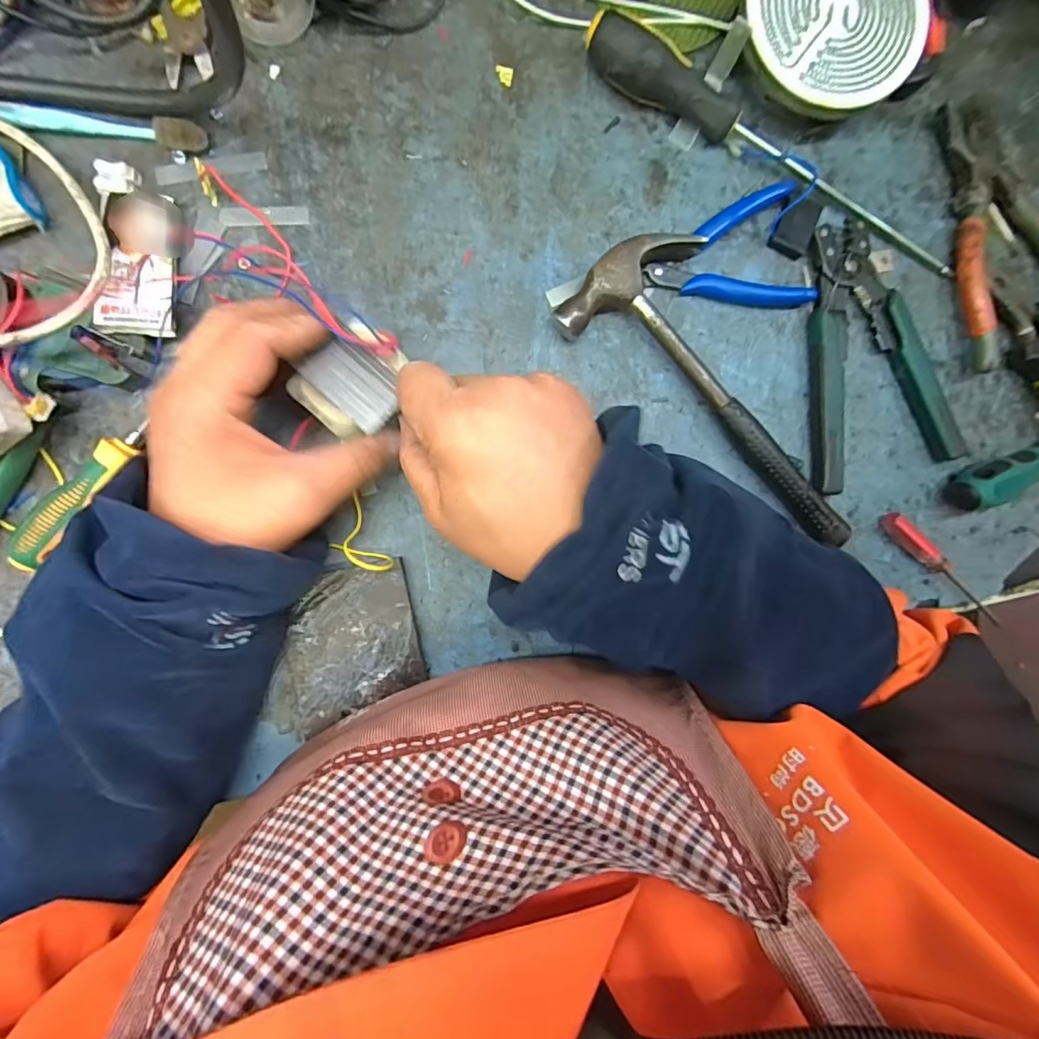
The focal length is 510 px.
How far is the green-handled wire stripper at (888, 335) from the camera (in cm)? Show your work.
Edge pixels: (865, 230), (933, 461)
Actual span across the view: about 16.7 cm
Apparent span = sqrt((933 - 865)^2 + (461 - 230)^2) = 241 px
Depth = focal length * actual span / apparent span = 510 * 16.7 / 241 = 35.3 cm
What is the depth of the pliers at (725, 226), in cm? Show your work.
Edge pixels: (655, 287), (812, 288)
Actual span across the view: about 10.6 cm
Apparent span = sqrt((812 - 655)^2 + (288 - 287)^2) = 157 px
Depth = focal length * actual span / apparent span = 510 * 10.6 / 157 = 34.4 cm
